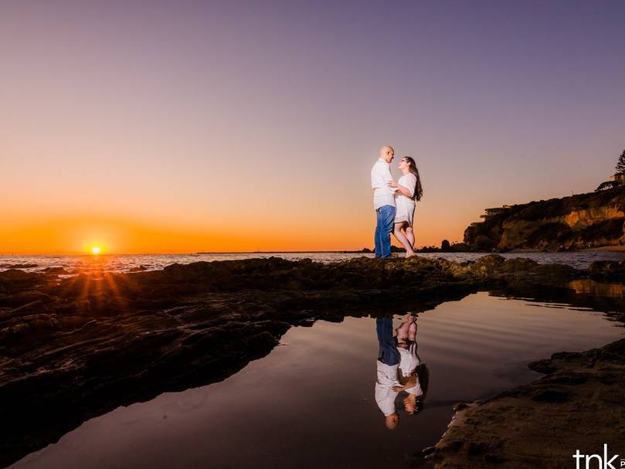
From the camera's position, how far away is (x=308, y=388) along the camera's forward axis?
7.91 feet

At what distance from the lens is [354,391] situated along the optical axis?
231 centimetres

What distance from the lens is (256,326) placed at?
12.9 ft

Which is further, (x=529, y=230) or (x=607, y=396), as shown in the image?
(x=529, y=230)

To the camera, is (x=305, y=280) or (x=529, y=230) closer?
(x=305, y=280)

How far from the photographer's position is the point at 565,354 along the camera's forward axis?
9.91ft

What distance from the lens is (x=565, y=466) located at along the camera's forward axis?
55.0 inches

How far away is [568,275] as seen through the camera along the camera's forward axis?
37.4 ft

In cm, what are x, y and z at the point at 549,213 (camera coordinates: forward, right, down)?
(6925, 4698, -409)

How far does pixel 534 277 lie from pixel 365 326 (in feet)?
30.2

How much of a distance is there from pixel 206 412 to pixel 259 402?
336mm

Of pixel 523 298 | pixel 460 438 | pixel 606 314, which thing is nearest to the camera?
pixel 460 438

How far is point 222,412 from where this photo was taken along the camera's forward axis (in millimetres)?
2064

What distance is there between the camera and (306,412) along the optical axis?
2.03 meters

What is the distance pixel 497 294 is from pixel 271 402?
6883mm

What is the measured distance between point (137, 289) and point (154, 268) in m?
14.2

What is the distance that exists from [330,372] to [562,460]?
1584 millimetres

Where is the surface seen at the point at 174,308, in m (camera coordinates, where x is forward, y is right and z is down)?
(4.76, -2.00, 1.07)

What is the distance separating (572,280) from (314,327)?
33.7 ft

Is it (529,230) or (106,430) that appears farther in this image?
(529,230)

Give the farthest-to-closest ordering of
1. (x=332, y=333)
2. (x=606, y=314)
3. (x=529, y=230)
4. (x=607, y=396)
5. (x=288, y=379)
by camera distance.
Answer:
(x=529, y=230) → (x=606, y=314) → (x=332, y=333) → (x=288, y=379) → (x=607, y=396)

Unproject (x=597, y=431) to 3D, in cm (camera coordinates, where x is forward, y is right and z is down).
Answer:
(165, 133, 93)

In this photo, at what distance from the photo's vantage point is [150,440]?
1762 mm
